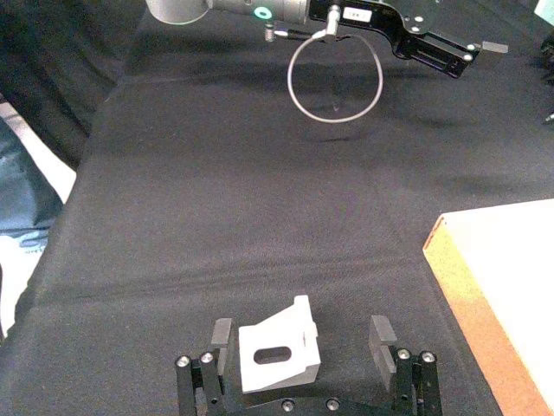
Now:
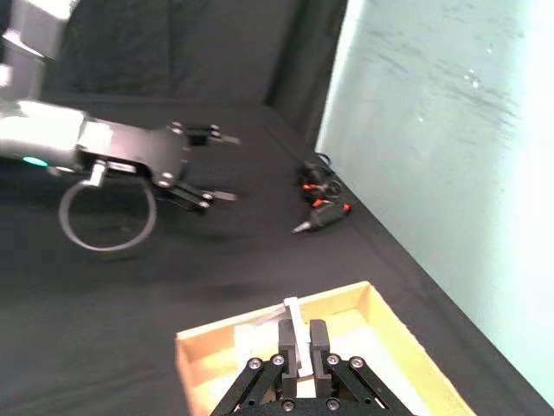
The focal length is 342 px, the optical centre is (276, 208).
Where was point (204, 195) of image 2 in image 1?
[467, 46]
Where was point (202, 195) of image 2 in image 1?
[465, 46]
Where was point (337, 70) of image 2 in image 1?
out of view
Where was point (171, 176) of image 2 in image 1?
[424, 21]
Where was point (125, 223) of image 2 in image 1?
[335, 104]
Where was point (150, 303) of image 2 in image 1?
[378, 187]
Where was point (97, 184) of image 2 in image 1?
[334, 33]
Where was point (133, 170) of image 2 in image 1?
[370, 19]
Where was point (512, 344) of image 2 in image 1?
out of view
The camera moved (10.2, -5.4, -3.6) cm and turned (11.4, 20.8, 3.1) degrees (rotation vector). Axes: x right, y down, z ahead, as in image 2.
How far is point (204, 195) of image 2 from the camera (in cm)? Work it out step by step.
Match in image 1: (467, 46)
Lens distortion: small
With the camera's turn undone = (467, 46) rotated by (-11.4, -20.8, -3.1) degrees = (314, 131)
Parallax in x = 314 - 204 = 110 px
Pixels from centre = 314 - 276 = 38 px
Depth = (focal length × move right - pixels from centre × move ahead) / parallax = (342 × 10.2 - 38 × (-3.6)) / 110 = (3488.4 - (-136.8)) / 110 = 3625.2 / 110 = 33.0 cm
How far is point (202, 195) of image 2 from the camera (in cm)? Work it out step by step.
Match in image 1: (465, 46)
Lens distortion: small
With the camera's turn undone = (465, 46) rotated by (-11.4, -20.8, -3.1) degrees = (312, 131)
Parallax in x = 312 - 202 = 110 px
Pixels from centre = 312 - 276 = 36 px
Depth = (focal length × move right - pixels from centre × move ahead) / parallax = (342 × 10.2 - 36 × (-3.6)) / 110 = (3488.4 - (-129.6)) / 110 = 3618 / 110 = 32.9 cm
